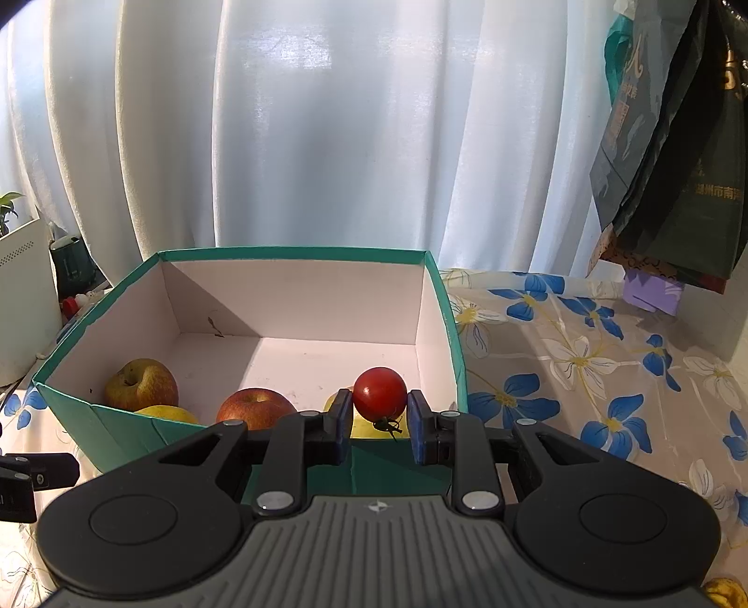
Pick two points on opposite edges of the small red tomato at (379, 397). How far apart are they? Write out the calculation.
True size ≈ 2.1 cm
Endpoints: (375, 367), (383, 418)
Apparent size = √((383 − 375)² + (418 − 367)²) = 52 px
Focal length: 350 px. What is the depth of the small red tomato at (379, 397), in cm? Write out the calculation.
Depth = focal length × true size ÷ apparent size = 350 × 2.1 ÷ 52 = 14.1 cm
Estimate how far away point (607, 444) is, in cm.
25.0
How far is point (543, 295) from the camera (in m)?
0.45
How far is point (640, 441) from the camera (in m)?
0.24
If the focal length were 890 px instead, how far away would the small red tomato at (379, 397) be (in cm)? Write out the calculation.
Depth = focal length × true size ÷ apparent size = 890 × 2.1 ÷ 52 = 35.9 cm
